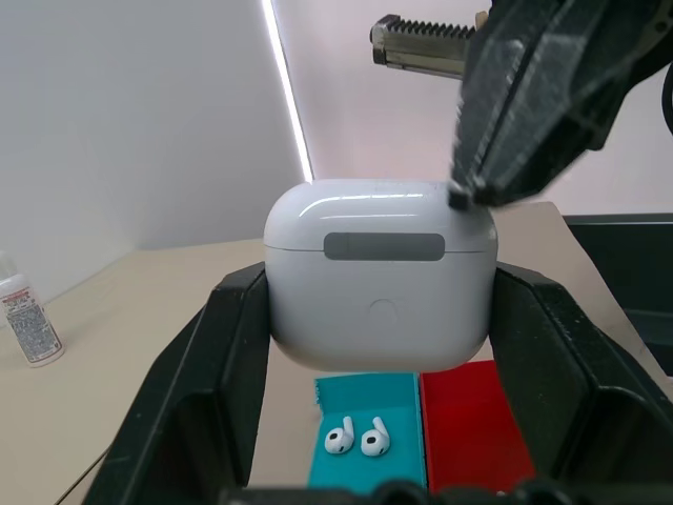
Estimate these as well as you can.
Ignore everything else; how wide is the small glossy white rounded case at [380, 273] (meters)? roughly 0.048 meters
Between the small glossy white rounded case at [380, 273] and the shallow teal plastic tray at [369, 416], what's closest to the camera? the small glossy white rounded case
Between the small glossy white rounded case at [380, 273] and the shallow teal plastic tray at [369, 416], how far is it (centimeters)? roughly 22.2 centimeters
